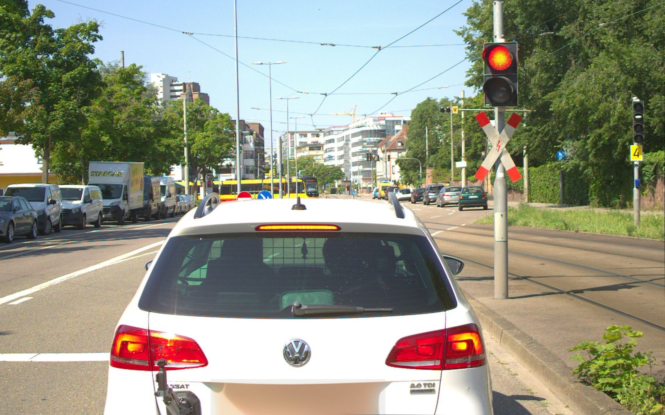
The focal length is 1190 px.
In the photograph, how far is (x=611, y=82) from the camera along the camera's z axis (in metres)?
52.2

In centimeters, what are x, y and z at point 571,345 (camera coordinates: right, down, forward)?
(201, 118, 991)

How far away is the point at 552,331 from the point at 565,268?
840 centimetres

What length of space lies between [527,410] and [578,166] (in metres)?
53.0

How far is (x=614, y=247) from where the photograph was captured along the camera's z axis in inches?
1000

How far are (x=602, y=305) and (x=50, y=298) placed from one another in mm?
7569

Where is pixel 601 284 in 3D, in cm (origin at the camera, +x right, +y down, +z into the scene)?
(368, 109, 1610)

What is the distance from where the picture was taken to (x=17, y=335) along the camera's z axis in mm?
12124

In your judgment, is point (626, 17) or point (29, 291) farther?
point (626, 17)

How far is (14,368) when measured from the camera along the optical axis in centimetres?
995

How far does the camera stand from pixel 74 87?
56.2 metres

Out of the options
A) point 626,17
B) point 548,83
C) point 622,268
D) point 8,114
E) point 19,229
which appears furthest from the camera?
point 548,83

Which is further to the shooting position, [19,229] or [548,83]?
[548,83]

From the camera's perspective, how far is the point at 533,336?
10.8 m

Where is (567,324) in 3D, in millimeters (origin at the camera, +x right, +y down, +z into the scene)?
(2308, 1170, 11524)

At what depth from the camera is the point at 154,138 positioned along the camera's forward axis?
246 feet

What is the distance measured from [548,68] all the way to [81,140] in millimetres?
24587

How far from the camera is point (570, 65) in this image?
6297 cm

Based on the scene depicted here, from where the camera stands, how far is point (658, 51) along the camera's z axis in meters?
50.5

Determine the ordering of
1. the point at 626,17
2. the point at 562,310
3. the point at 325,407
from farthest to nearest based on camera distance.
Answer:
the point at 626,17 > the point at 562,310 > the point at 325,407

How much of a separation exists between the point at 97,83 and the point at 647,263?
40.1 metres

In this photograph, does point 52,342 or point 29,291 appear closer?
point 52,342

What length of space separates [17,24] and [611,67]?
29740 mm
